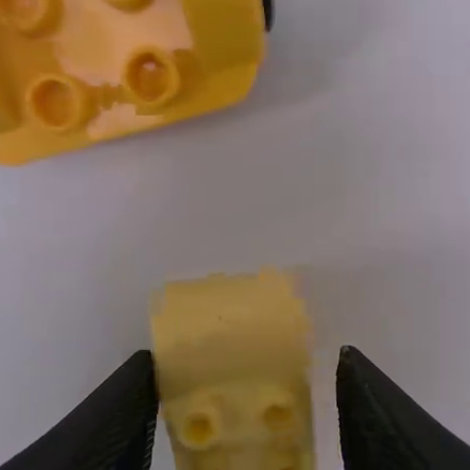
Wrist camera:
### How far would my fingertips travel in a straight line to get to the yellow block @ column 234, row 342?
1.6 cm

